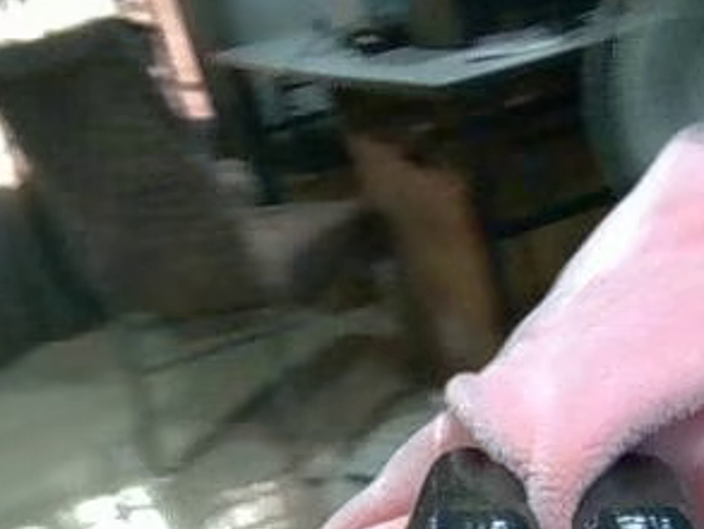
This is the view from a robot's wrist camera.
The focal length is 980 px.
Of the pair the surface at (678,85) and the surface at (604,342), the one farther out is the surface at (678,85).
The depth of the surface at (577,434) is eight centimetres.
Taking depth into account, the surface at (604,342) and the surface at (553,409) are two centimetres apart.
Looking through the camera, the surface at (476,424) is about nine centimetres away.
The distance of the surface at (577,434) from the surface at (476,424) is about one centimetre.
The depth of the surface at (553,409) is nine centimetres.
